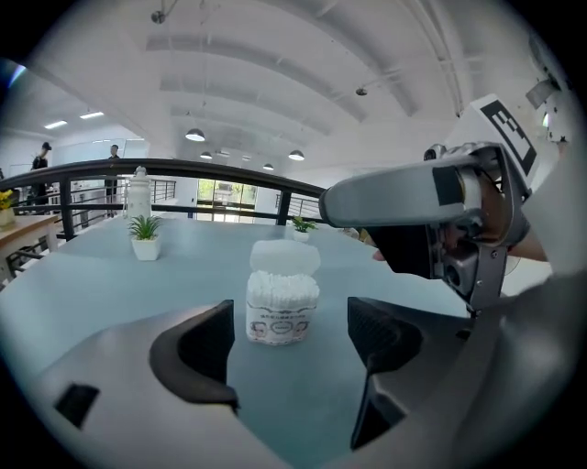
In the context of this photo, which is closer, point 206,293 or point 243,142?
point 206,293

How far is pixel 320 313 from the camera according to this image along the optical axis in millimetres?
189

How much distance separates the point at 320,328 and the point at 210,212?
2.316 ft

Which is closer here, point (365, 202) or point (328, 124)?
point (365, 202)

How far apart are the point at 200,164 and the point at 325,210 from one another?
2.387 feet

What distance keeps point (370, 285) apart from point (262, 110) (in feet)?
16.746

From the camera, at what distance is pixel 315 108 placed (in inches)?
123.33

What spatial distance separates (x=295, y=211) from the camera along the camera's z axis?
6242 millimetres

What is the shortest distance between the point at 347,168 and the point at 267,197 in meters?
3.727

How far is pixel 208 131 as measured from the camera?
4095 mm

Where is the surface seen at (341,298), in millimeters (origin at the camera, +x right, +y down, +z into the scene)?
(86, 115, 234)

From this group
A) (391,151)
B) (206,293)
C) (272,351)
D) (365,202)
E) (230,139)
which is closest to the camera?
(365,202)

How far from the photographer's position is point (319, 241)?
23.30 inches

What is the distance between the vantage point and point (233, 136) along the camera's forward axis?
4614 mm

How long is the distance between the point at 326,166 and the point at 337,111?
6.067ft

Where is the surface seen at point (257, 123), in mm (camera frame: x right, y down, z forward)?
(-1288, -3884, 3923)

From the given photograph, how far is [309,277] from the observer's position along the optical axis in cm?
14.1

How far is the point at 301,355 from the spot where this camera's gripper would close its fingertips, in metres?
0.075

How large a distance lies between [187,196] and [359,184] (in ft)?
24.573

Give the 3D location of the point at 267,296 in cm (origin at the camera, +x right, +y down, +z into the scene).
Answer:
(-2.3, 5.2, 11.2)

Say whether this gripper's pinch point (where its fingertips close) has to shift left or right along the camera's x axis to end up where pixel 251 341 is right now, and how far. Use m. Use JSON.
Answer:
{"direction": "left", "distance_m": 0.055}

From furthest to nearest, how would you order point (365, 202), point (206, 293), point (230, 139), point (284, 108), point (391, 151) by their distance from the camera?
point (230, 139)
point (284, 108)
point (391, 151)
point (206, 293)
point (365, 202)

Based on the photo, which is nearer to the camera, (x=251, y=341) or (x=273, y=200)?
(x=251, y=341)

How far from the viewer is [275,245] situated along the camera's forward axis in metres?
0.137

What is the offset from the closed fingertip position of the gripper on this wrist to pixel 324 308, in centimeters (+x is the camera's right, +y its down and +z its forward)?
(3.9, 6.2, 9.2)

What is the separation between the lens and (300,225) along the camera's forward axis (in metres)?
0.501

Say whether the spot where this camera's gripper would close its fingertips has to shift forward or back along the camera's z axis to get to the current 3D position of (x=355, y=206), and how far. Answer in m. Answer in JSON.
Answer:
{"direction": "back", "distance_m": 0.041}
